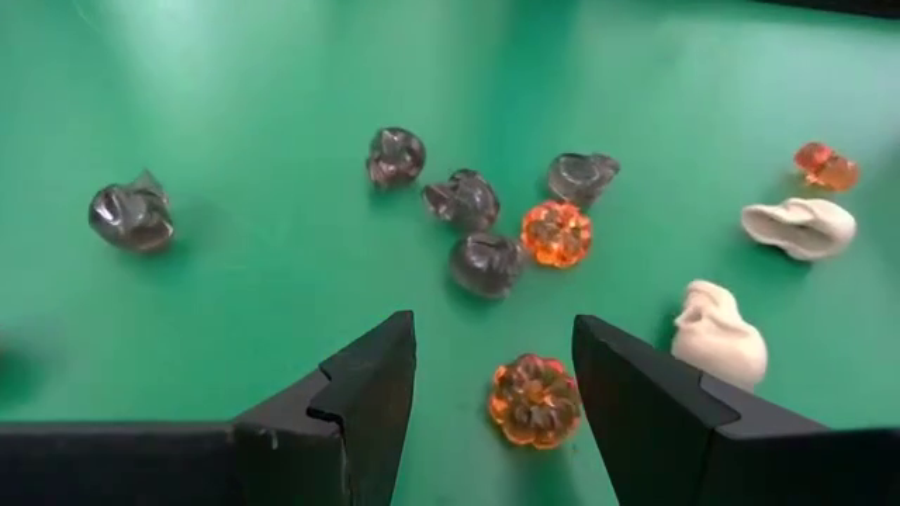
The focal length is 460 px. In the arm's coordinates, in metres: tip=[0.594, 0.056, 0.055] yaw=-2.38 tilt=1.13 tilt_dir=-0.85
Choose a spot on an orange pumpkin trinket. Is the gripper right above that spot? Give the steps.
Orange pumpkin trinket: at (535, 401)
Going straight down, the gripper lands at: (487, 375)
Error right in the image ~ 0.011 m
Error up in the image ~ -0.010 m
Image right, in the arm's axes = (cos(yaw), sin(yaw)) = (cos(-2.38), sin(-2.38)) = (-0.724, -0.690)
Image up, in the arm's axes = (-sin(yaw), cos(yaw)) = (0.690, -0.724)
Move = error right * image right + error up * image up = 0.011 * (-0.724, -0.690) + (-0.010) * (0.690, -0.724) = (-0.015, 0.000) m
Goal = tip + move = (0.594, 0.056) + (-0.015, 0.000) = (0.579, 0.056) m
Distance to move = sqrt((-0.015)**2 + 0.000**2) = 0.015 m
Lined up (within 0.02 m)? 0.015 < 0.02, so yes
